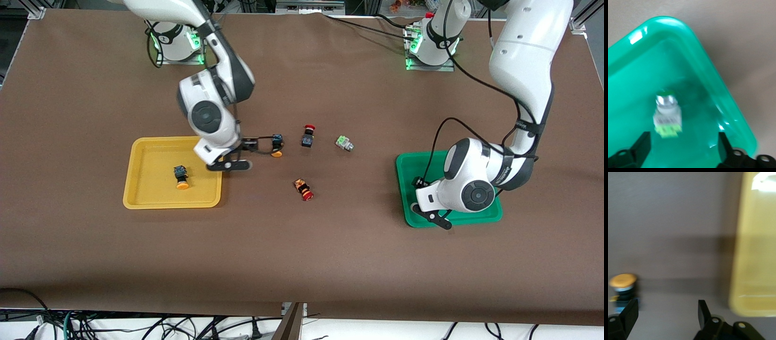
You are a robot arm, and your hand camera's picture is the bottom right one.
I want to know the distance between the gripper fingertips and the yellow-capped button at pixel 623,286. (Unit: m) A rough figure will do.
The fingertips are 0.10 m from the yellow-capped button at pixel 623,286.
